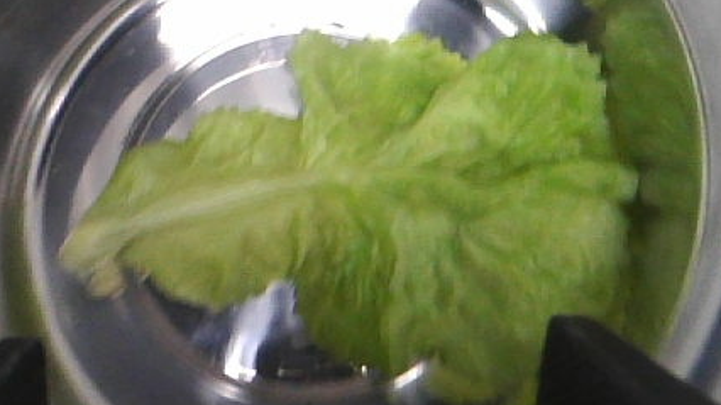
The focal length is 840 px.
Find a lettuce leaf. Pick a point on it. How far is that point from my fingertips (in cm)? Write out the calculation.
Where the fingertips would meet: at (291, 381), depth ~ 12.0 cm
Lettuce leaf: at (440, 197), depth ~ 24.6 cm
Ahead = object depth - fingertip depth = 24.6 - 12.0 = 12.6 cm
Right of the fingertips ~ 4.4 cm
Down from the fingertips ~ -2.3 cm
Straight-line distance = sqrt(ahead**2 + right**2 + down**2) = sqrt(12.6**2 + 4.4**2 + (-2.3)**2) = 13.5 cm
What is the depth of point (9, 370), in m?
0.10
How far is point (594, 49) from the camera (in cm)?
25.2
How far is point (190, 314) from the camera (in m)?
0.26
